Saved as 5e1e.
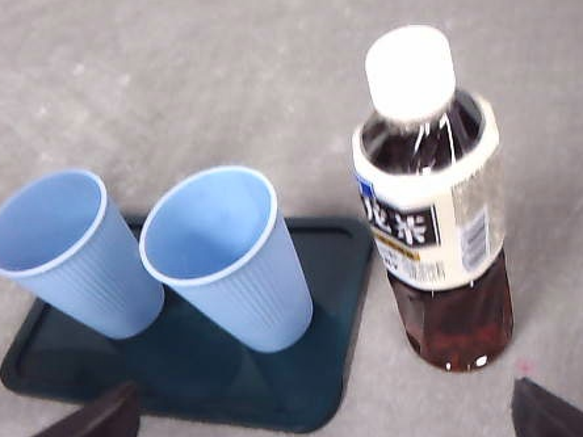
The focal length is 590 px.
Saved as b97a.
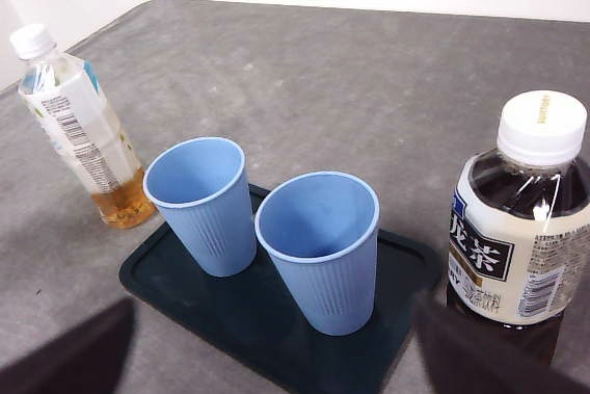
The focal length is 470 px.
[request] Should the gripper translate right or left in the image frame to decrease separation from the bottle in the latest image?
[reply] Left.
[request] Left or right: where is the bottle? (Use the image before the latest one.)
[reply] Right.
